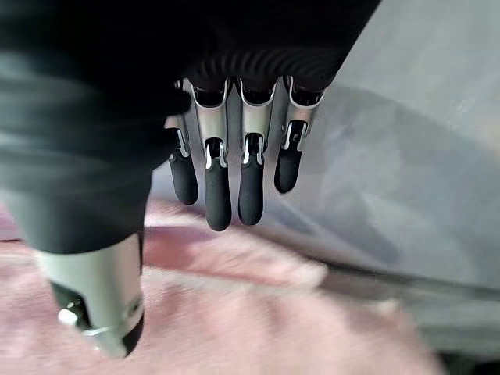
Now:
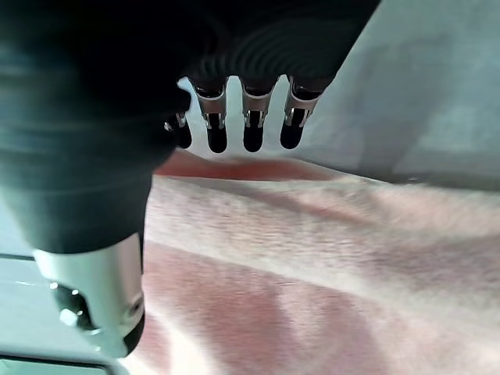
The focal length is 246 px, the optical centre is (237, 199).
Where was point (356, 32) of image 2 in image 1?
on the gripper
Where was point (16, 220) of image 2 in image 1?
on the gripper
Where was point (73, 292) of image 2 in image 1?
on the gripper
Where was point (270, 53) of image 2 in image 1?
on the gripper
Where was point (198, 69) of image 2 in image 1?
on the gripper
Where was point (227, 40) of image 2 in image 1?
on the gripper
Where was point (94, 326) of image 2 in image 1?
on the gripper
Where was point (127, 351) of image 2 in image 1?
on the gripper
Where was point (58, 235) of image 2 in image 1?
on the gripper
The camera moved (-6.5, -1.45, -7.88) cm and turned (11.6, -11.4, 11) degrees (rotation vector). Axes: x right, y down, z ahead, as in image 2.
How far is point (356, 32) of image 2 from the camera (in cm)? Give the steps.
Same point in image 1: it moves with the camera, so can't triangulate
Depth by eye ≈ 8.0 cm
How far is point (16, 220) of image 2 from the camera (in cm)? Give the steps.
Same point in image 1: it moves with the camera, so can't triangulate
Depth by eye ≈ 6.2 cm
